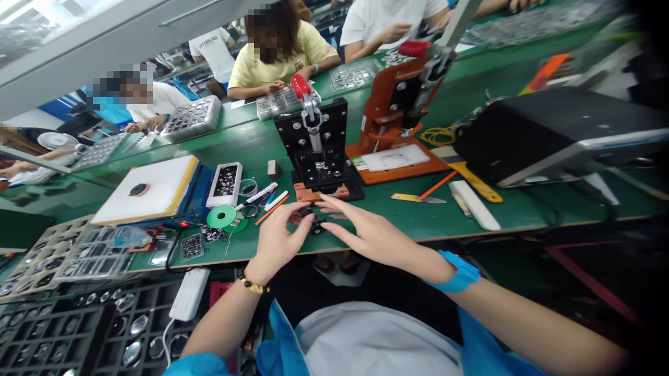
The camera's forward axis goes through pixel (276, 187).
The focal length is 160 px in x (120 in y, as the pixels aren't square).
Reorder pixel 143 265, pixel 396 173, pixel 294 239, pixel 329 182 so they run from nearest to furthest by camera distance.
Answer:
pixel 294 239, pixel 329 182, pixel 396 173, pixel 143 265

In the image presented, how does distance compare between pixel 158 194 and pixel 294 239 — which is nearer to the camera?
pixel 294 239

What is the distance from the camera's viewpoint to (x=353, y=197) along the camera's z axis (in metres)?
0.362

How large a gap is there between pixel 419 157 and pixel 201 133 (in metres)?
0.854

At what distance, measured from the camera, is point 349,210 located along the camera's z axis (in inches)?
9.47

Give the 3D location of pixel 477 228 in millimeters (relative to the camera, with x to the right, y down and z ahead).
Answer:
(352, 95, 285)

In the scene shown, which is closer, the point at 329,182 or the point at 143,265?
the point at 329,182

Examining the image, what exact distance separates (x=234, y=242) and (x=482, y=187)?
0.535 meters

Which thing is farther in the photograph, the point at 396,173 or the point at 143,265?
the point at 143,265

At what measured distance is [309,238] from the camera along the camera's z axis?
0.360m

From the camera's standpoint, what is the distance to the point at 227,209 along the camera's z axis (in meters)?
0.381

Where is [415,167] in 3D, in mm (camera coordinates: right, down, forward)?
(303, -57, 358)

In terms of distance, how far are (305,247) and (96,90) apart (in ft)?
8.794

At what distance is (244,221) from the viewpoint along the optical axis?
1.362 ft

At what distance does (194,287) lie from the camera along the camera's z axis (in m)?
0.453

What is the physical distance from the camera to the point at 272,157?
57.5 cm

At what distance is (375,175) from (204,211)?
1.435 feet

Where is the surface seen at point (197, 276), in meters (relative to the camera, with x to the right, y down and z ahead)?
(-0.231, 0.339, 0.470)

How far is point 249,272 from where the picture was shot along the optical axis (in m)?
0.262

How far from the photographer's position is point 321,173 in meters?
0.317

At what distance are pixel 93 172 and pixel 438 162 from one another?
74.15 inches

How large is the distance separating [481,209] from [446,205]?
4.6 cm

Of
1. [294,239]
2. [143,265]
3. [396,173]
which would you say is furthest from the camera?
[143,265]
